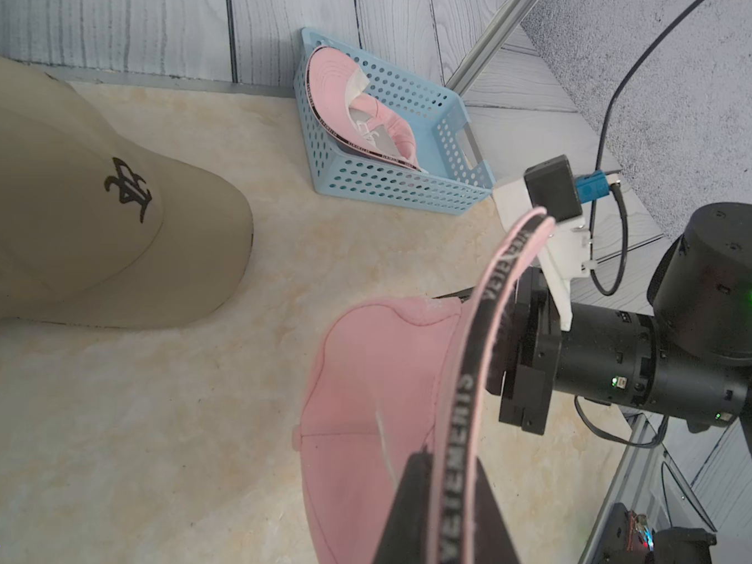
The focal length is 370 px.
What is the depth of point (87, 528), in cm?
24.1
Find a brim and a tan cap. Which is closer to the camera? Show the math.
Brim: at (184, 276), depth ≈ 32.7 cm
Tan cap: at (48, 222), depth ≈ 23.8 cm
Comparison: 23.8 < 32.7
Closer: tan cap
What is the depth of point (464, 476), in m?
0.07
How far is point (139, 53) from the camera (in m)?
0.40
